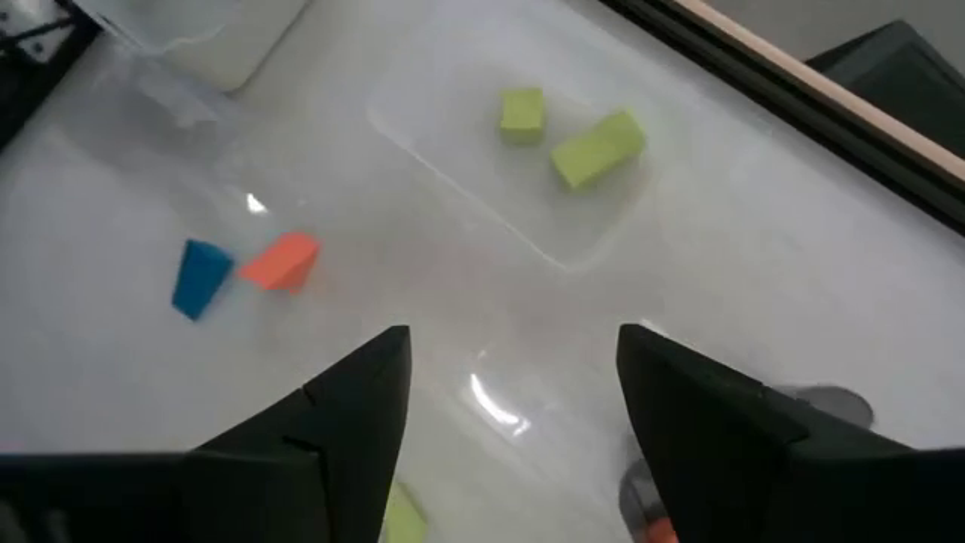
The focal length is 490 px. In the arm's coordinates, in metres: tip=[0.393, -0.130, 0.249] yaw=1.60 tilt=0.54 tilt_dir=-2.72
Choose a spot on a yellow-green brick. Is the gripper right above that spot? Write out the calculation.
Yellow-green brick: pixel (523, 115)
Spot straight below the gripper: (573, 344)
Error right in the image: about -0.029 m
Error up in the image: about 0.159 m
Image right, in the arm's axes = (cos(yaw), sin(yaw)) = (cos(1.60), sin(1.60)) = (-0.029, 1.000)
Image up, in the arm's axes = (-sin(yaw), cos(yaw)) = (-1.000, -0.029)
Move = error right * image right + error up * image up = -0.029 * (-0.029, 1.000) + 0.159 * (-1.000, -0.029) = (-0.158, -0.034) m
New position = tip + move = (0.393, -0.130) + (-0.158, -0.034) = (0.235, -0.164) m
Length of the move = sqrt((-0.158)^2 + (-0.034)^2) = 0.162 m
Lined up (within 0.02 m)? 0.162 >= 0.02, so no
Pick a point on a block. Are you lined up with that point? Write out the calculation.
Block: pixel (205, 261)
Spot straight below the gripper: (573, 344)
Error right in the image: about -0.280 m
Error up in the image: about 0.063 m
Image right, in the arm's axes = (cos(yaw), sin(yaw)) = (cos(1.60), sin(1.60)) = (-0.029, 1.000)
Image up, in the arm's axes = (-sin(yaw), cos(yaw)) = (-1.000, -0.029)
Move = error right * image right + error up * image up = -0.280 * (-0.029, 1.000) + 0.063 * (-1.000, -0.029) = (-0.055, -0.282) m
New position = tip + move = (0.393, -0.130) + (-0.055, -0.282) = (0.338, -0.412) m
Length of the move = sqrt((-0.055)^2 + (-0.282)^2) = 0.287 m
Lined up (within 0.02 m)? 0.287 >= 0.02, so no
